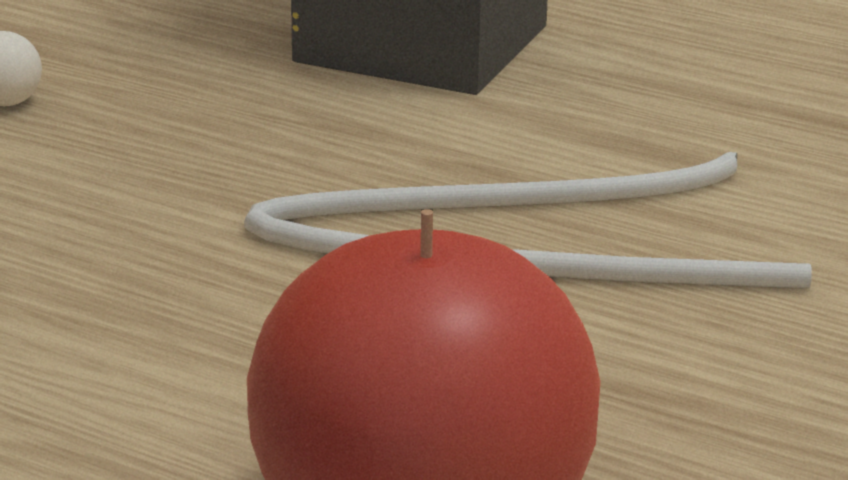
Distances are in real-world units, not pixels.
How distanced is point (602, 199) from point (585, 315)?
0.227 ft

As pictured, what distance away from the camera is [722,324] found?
0.515m

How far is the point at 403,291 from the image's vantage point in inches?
15.26

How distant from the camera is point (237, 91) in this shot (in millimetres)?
649

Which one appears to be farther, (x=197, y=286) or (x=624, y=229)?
(x=624, y=229)

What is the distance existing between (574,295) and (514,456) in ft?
0.494

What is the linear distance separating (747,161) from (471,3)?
106 mm

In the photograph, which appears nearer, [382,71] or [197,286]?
[197,286]

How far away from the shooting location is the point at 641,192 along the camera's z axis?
57.9 cm

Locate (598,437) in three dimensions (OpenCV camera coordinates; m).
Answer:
(0.043, 0.048, 0.466)

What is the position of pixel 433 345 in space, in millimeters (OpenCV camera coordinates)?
(2, 21, 379)

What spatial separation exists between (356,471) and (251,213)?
18.6 centimetres

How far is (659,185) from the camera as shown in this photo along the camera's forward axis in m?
0.580

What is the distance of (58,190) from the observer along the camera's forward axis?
0.580 m

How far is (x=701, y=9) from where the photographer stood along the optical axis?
2.382 feet

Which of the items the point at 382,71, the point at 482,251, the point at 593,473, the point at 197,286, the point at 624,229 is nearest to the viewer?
the point at 482,251

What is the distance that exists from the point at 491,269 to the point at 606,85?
0.274 meters

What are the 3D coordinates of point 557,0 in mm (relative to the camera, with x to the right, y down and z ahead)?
(51, -92, 732)

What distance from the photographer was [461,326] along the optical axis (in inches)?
15.06

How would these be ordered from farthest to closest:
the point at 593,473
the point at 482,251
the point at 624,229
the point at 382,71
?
1. the point at 382,71
2. the point at 624,229
3. the point at 593,473
4. the point at 482,251

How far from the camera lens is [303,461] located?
387 mm

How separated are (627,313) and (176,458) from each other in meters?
0.136
